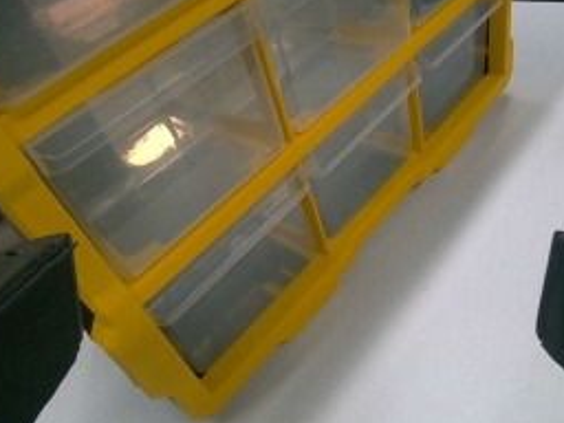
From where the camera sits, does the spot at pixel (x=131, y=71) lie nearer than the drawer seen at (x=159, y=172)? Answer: Yes
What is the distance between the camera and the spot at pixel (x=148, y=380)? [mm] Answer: About 232 mm
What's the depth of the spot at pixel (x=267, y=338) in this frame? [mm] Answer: About 294 mm
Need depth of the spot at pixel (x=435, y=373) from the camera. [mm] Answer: About 275 mm
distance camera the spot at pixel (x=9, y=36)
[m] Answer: About 0.149 m
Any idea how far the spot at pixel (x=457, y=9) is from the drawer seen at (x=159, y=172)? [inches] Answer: About 10.2 in
